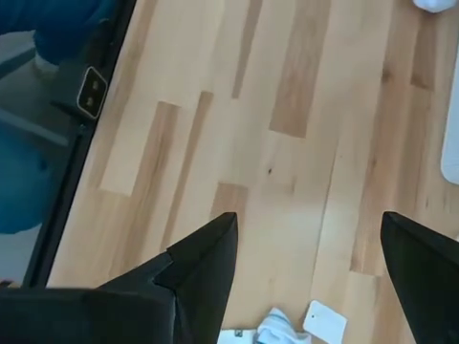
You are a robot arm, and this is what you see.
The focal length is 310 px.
### How far am I from the tag at 322,320, measured at the fingertips? No need to be exact.
301 mm

